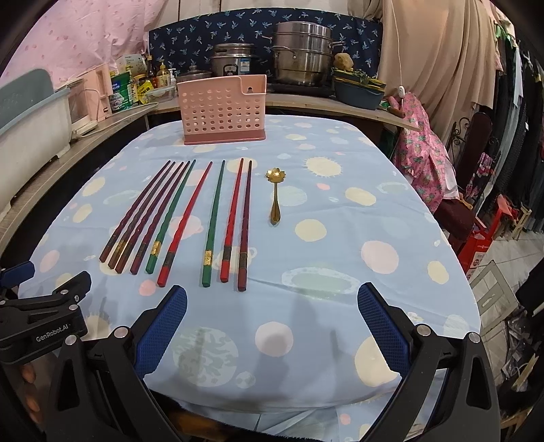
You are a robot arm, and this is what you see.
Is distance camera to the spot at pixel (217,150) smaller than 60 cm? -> yes
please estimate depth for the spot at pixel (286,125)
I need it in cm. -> 52.3 cm
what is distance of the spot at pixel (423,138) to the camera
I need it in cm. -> 74.4 cm
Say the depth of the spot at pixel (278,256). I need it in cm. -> 21.1 cm
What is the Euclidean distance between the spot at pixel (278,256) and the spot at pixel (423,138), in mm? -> 995 mm
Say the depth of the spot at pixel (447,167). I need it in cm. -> 75.7 cm
